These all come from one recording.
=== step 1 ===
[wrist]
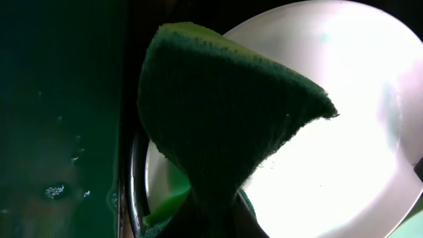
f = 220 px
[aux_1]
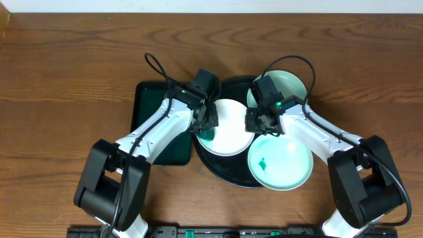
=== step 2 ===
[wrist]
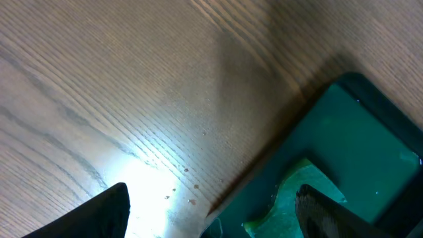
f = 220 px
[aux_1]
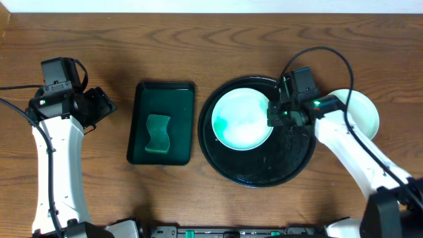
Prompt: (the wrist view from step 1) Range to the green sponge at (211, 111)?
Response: Around 7.2 cm.

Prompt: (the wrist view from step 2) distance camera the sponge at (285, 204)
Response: Around 27.6 cm.

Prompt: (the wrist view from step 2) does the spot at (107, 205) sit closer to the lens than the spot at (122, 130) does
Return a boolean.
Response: True

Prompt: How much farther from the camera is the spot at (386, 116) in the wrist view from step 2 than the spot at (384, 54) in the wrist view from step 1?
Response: 15.1 cm.

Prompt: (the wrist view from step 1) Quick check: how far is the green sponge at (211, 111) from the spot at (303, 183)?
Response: Around 11.0 cm.

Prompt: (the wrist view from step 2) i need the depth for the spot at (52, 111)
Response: Around 26.0 cm.

